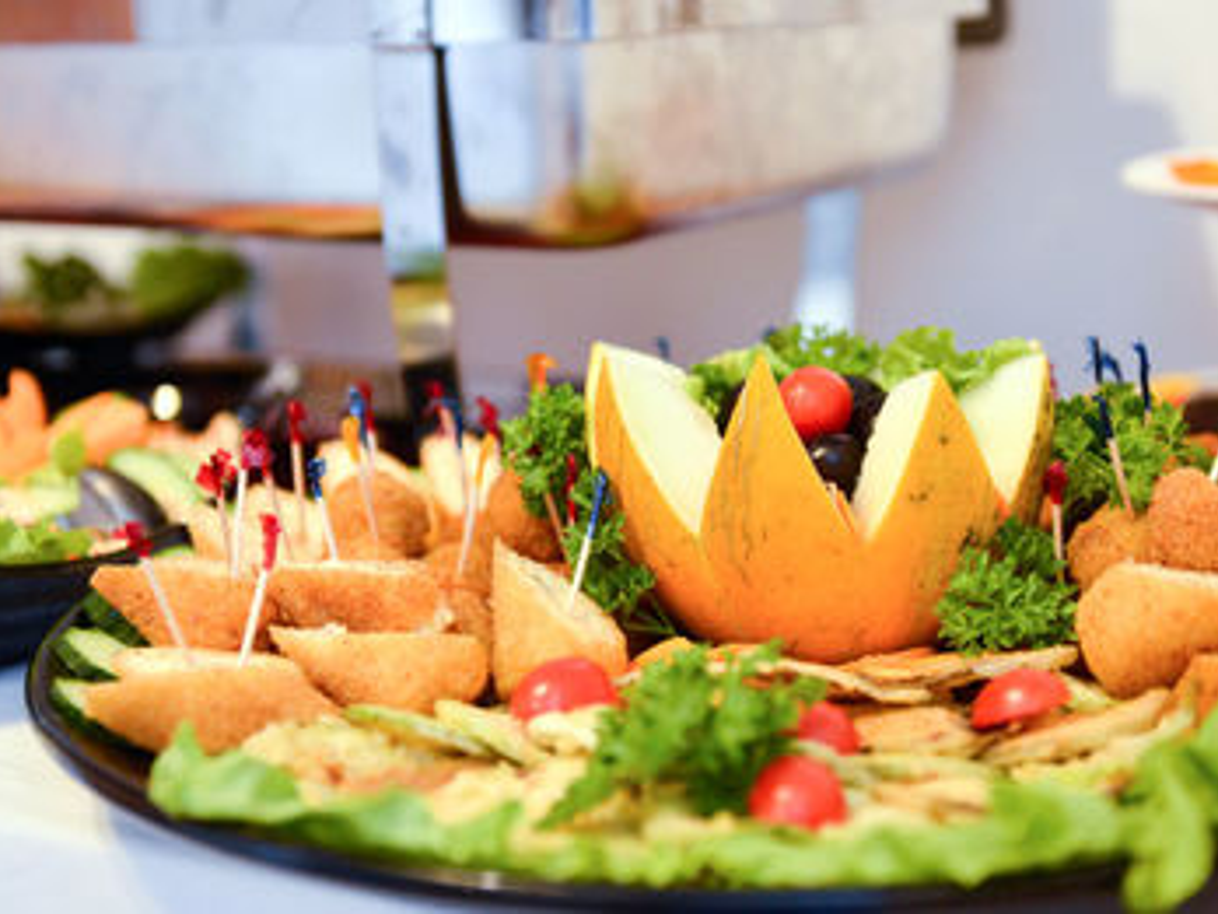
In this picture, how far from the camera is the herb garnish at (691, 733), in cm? I'd estimate 64.1 centimetres.
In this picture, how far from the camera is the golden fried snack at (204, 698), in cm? I'd estimate 70.0 centimetres.
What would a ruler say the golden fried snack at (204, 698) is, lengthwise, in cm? It's 6.9 centimetres long.
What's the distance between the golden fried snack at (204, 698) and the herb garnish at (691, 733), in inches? Looks like 5.9 inches.
